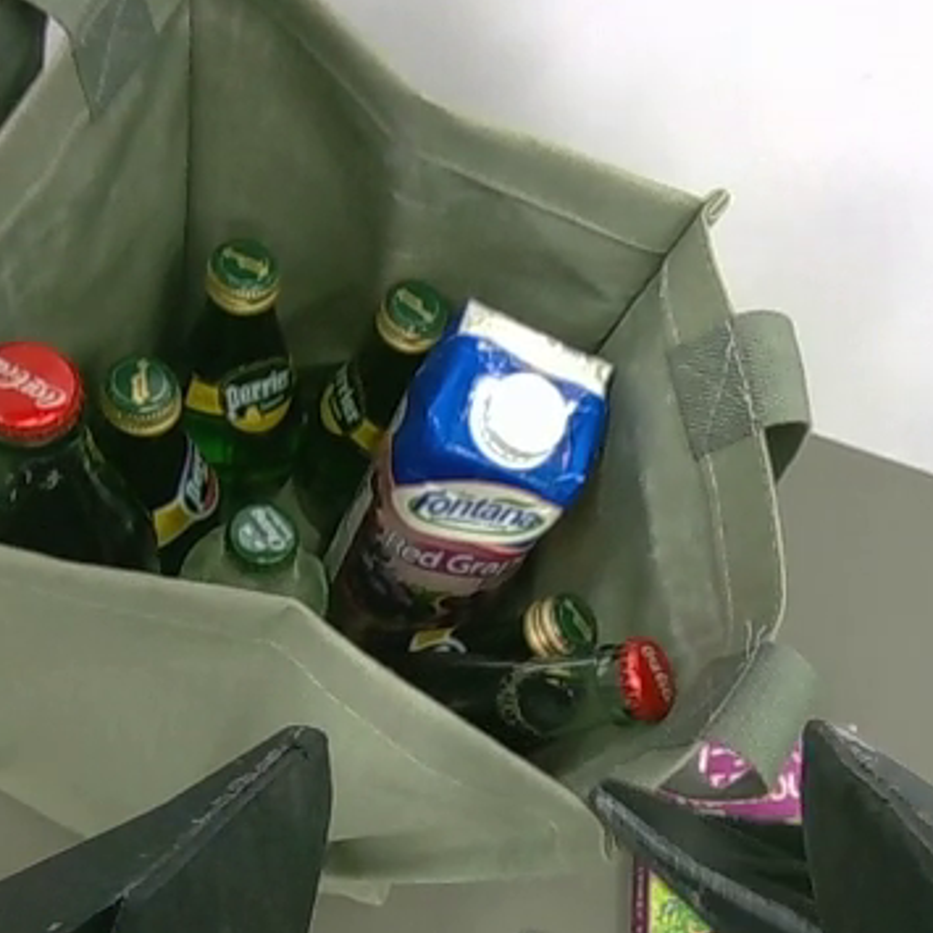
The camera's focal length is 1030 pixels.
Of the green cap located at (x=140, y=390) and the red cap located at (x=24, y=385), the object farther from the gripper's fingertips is the green cap.
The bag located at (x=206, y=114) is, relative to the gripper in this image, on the left.
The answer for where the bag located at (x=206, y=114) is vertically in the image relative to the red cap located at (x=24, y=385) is up.
